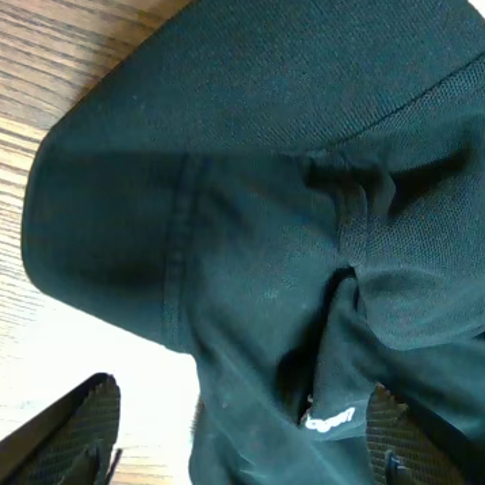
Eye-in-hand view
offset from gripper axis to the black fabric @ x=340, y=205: right: 37mm / up: 10mm
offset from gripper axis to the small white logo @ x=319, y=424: right: 36mm / down: 105mm
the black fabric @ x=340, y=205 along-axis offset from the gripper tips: 90mm
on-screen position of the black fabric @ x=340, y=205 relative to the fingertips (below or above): above
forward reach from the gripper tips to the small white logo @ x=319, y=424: 85mm
